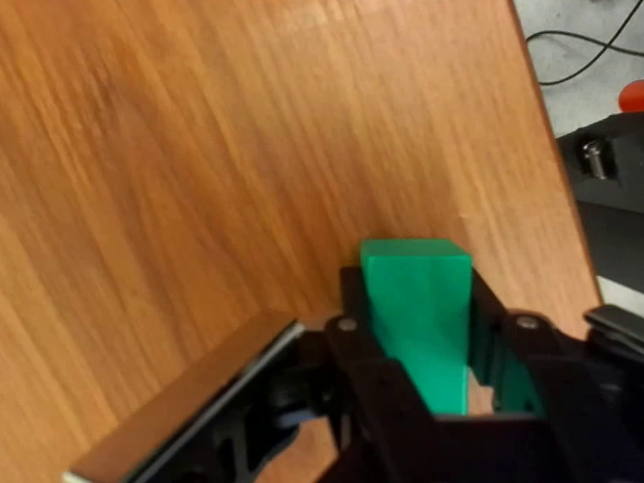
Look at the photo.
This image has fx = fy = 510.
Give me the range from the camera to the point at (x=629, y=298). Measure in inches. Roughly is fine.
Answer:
43 in
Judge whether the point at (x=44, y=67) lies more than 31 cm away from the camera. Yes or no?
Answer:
no
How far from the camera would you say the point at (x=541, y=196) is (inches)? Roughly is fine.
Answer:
7 in
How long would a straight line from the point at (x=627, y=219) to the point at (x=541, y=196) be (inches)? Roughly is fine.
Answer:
11 in
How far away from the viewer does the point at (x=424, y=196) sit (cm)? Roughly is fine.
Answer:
18 cm
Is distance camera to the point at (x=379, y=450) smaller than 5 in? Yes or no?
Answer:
yes
